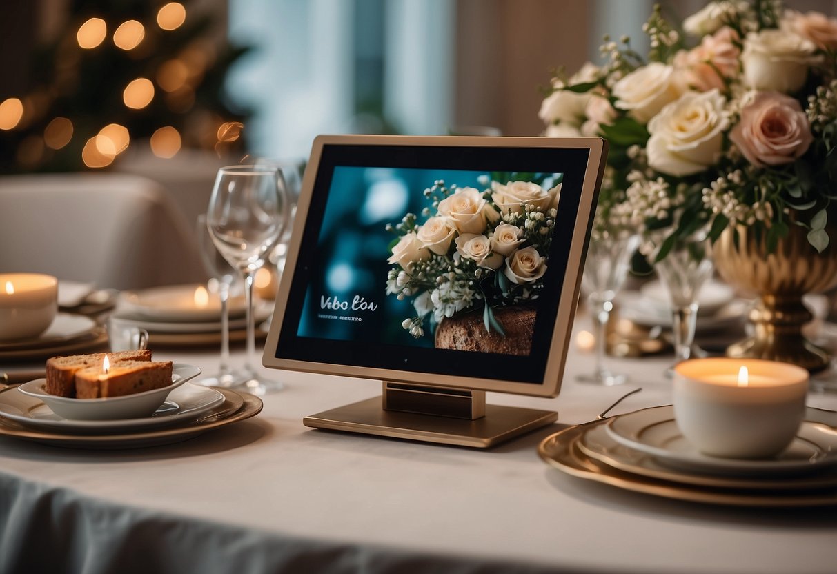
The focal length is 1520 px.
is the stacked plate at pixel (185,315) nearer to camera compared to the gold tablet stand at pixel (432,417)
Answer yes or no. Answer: no
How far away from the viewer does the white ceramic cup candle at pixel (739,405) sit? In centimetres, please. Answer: 98.6 cm
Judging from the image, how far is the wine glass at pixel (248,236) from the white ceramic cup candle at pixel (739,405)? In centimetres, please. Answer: 51.6 cm
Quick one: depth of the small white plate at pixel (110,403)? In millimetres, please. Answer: 1108 mm
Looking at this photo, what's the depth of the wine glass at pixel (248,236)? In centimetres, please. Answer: 133.8 cm
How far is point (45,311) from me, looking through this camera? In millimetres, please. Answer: 1427 mm
